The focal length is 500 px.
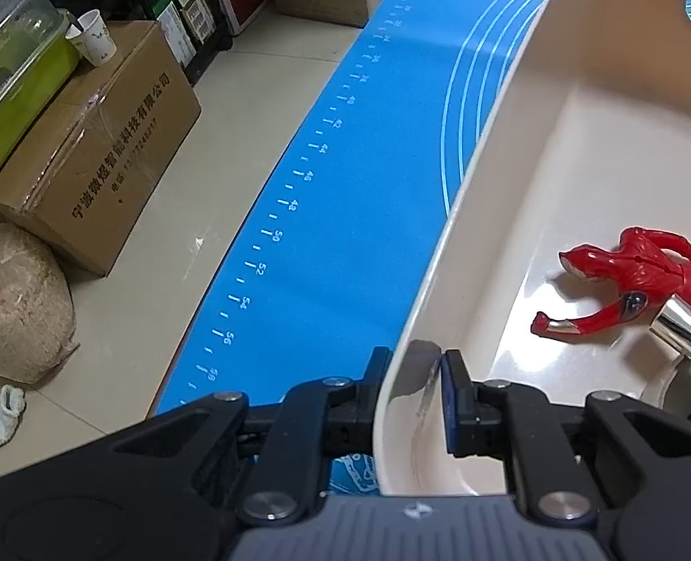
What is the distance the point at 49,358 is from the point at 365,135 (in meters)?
0.72

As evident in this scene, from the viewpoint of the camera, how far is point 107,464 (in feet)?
0.23

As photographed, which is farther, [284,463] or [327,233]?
[327,233]

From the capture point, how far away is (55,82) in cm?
68.0

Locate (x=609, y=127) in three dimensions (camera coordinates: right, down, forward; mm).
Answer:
(150, -88, 249)

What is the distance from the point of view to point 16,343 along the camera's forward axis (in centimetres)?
67.9

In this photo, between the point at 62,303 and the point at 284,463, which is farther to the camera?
the point at 62,303

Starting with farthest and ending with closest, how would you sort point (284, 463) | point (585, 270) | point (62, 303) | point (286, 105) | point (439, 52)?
point (286, 105) > point (62, 303) > point (439, 52) > point (585, 270) > point (284, 463)

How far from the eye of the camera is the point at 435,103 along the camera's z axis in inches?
10.95

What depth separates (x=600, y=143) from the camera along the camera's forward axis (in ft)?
0.81

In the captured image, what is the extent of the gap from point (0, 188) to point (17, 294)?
0.17 metres

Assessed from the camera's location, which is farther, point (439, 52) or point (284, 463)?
point (439, 52)

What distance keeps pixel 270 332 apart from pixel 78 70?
2.421 ft

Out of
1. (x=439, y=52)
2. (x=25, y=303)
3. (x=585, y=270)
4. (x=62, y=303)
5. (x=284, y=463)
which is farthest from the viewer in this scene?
(x=62, y=303)

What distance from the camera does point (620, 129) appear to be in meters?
0.25

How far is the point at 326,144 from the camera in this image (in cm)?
27.7

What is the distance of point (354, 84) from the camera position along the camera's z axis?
0.29 metres

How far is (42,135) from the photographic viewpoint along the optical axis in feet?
2.17

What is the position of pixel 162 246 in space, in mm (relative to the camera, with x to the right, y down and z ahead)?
(-314, -53, 816)

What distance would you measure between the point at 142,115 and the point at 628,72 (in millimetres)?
756

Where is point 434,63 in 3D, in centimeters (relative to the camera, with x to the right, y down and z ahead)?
(5.3, -13.7, 29.2)

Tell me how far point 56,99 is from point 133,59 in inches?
5.86

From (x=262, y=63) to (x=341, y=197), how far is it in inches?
32.53
